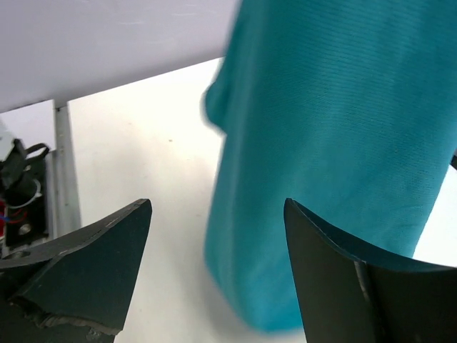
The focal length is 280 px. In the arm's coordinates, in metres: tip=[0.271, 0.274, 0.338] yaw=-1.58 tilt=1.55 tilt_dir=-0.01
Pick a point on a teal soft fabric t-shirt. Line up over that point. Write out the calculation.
Teal soft fabric t-shirt: pixel (310, 89)
Spot straight below the gripper: (231, 323)
Offset right in the image ≈ 0.052 m
Offset up in the image ≈ 0.056 m
Image right, in the arm's axes = (cos(yaw), sin(yaw)) = (cos(-1.58), sin(-1.58)) = (-0.009, -1.000)
Image up, in the arm's axes = (-sin(yaw), cos(yaw)) = (1.000, -0.009)
Move = offset right · image right + offset up · image up = 0.052 · (-0.009, -1.000) + 0.056 · (1.000, -0.009) = (0.056, -0.053) m
Target = tip + move = (0.271, 0.274) + (0.056, -0.053) = (0.327, 0.221) m
Distance to move = √(0.056² + (-0.053)²) = 0.077 m
Lined up already (within 0.02 m)? 0.077 ≥ 0.02, so no
